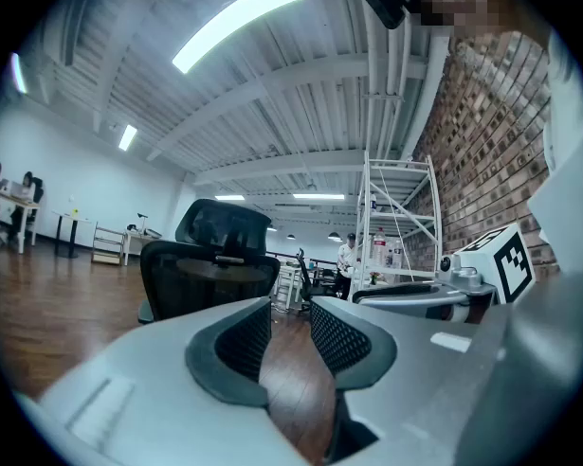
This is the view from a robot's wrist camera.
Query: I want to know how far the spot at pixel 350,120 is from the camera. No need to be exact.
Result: That's 1.68 m.
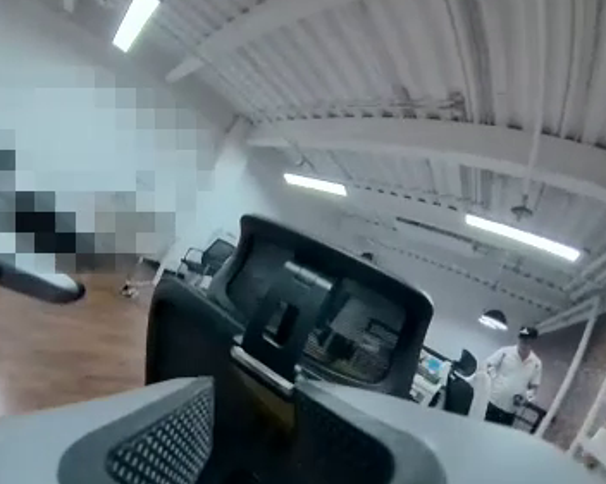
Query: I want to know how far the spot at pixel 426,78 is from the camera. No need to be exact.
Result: That's 1.99 m.
